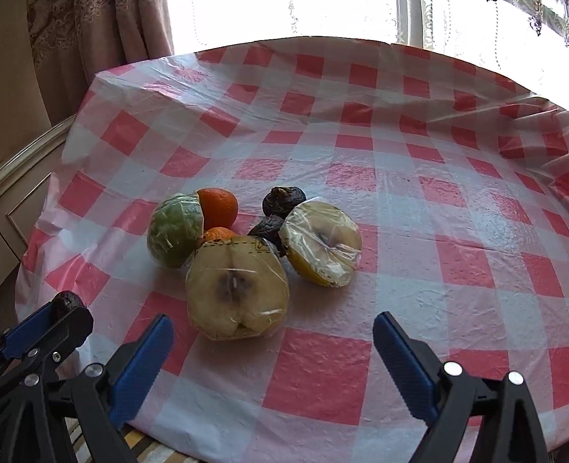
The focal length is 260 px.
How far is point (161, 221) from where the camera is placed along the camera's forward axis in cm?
17.2

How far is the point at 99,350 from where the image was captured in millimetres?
143

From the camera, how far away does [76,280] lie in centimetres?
18.1

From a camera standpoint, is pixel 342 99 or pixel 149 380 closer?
pixel 149 380

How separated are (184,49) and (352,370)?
74.0cm

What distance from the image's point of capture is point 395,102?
0.418 meters

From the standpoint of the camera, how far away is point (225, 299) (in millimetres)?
142

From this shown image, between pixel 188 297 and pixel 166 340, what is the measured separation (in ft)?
0.162

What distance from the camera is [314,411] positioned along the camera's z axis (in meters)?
0.116

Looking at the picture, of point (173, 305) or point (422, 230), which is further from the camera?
point (422, 230)

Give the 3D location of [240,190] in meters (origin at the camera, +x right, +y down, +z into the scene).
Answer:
(-0.049, -0.046, 0.282)

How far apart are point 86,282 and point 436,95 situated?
0.627m

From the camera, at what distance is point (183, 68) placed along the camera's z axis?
0.418 m

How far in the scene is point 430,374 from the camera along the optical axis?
6.3 centimetres

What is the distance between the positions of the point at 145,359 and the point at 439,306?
18.3 centimetres

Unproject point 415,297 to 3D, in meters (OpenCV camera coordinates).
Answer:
(0.096, 0.047, 0.165)

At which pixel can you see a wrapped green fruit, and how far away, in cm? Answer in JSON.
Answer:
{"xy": [174, 236], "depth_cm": 17.1}

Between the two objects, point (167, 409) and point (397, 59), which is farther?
point (397, 59)
